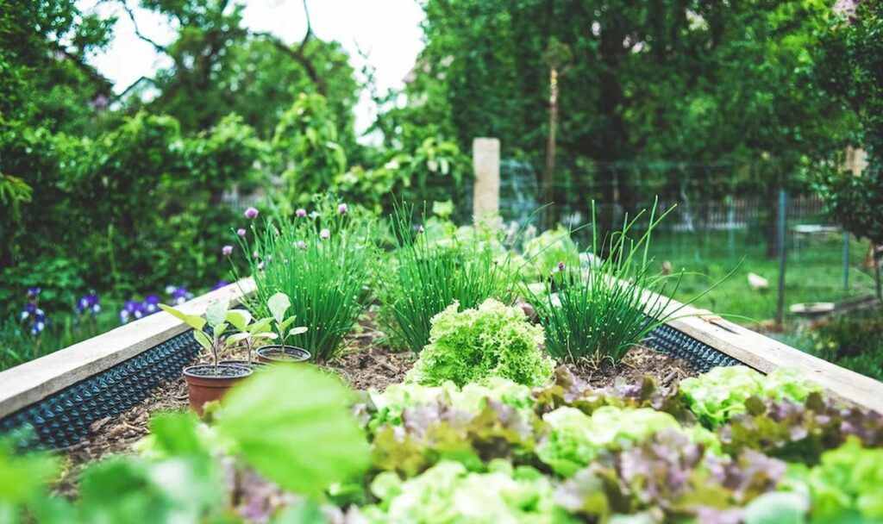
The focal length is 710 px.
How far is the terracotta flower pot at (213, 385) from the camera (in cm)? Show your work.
Edge pixels: (192, 409), (249, 367)
Actual size ≈ 20.6 cm
Size in the image = sqrt((249 - 192)^2 + (409 - 367)^2) = 71 px
Distance = focal length * actual size / size in the image = 710 * 20.6 / 71 = 206.0 cm
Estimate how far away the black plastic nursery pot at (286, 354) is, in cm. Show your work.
Edge pixels: (255, 354), (310, 353)
Actual size ≈ 18.5 cm
Size in the image = sqrt((310 - 255)^2 + (354 - 353)^2) = 55 px
Distance = focal length * actual size / size in the image = 710 * 18.5 / 55 = 238.8 cm
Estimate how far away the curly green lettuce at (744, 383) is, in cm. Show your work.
Edge pixels: (692, 412), (804, 378)
Actual size ≈ 30.1 cm
Size in the image = sqrt((804 - 692)^2 + (412 - 378)^2) = 117 px
Distance = focal length * actual size / size in the image = 710 * 30.1 / 117 = 182.7 cm
